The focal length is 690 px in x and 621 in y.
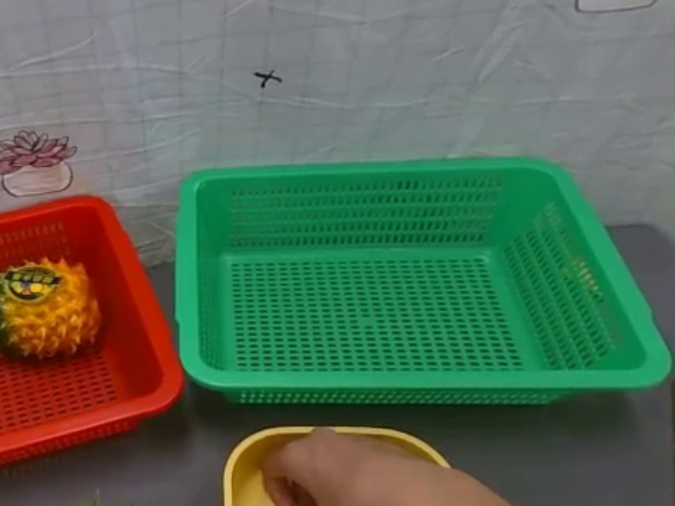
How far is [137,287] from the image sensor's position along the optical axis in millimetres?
564

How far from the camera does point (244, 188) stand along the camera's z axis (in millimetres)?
697

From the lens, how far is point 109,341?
0.621m

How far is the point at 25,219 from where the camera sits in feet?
1.978

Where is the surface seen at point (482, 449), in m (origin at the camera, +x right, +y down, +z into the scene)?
(0.112, 0.177, 0.614)

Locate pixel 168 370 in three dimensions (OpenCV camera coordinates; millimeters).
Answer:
(-124, 99, 516)

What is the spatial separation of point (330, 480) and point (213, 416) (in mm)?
174

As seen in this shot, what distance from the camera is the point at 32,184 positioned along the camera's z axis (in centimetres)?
60.8

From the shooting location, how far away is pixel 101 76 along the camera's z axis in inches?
21.58

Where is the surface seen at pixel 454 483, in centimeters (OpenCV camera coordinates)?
(6.7, 15.2, 44.3)

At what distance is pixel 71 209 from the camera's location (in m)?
0.614

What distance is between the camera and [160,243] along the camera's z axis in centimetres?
71.4

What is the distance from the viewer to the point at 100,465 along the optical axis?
0.554 metres
